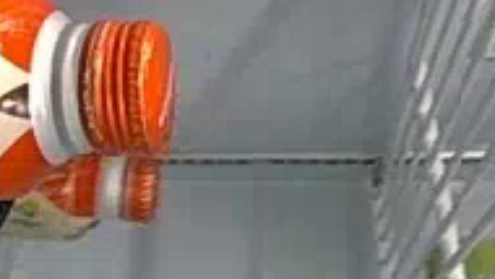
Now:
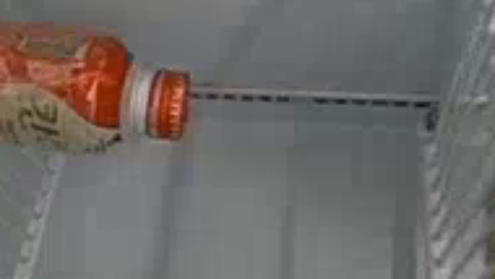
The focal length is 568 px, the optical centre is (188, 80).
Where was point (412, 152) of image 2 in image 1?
[362, 207]
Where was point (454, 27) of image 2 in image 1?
[392, 99]
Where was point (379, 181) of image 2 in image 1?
[334, 235]
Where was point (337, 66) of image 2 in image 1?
[290, 134]
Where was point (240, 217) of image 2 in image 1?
[208, 278]
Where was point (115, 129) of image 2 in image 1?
[90, 217]
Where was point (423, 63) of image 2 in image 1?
[367, 129]
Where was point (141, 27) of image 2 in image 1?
hidden
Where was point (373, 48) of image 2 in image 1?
[322, 118]
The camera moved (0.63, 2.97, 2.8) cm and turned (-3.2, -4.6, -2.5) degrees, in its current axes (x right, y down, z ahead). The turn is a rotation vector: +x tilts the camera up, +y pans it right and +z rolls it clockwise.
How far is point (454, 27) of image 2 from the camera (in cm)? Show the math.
Same point in image 1: (392, 99)
Lens distortion: small
Without the rotation = (392, 99) rotated by (3.2, 4.6, 2.5) degrees = (445, 78)
Shift in y = 78 - 27 = 51 px
Pixels from centre = 78 - 80 = -2 px
Depth = (focal length * move down - pixels from centre * move ahead) / shift = (568 * 2.97 - (-2) * 2.8) / 51 = (1686.96 - (-5.6)) / 51 = 1692.56 / 51 = 33.2 cm
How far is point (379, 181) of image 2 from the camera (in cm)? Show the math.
Same point in image 1: (334, 235)
Lens distortion: small
Without the rotation = (334, 235) rotated by (3.2, 4.6, 2.5) degrees = (375, 212)
Shift in y = 212 - 181 = 31 px
Pixels from centre = 212 - 80 = 132 px
Depth = (focal length * move down - pixels from centre * move ahead) / shift = (568 * 2.97 - 132 * 2.8) / 31 = (1686.96 - 369.6) / 31 = 1317.36 / 31 = 42.5 cm
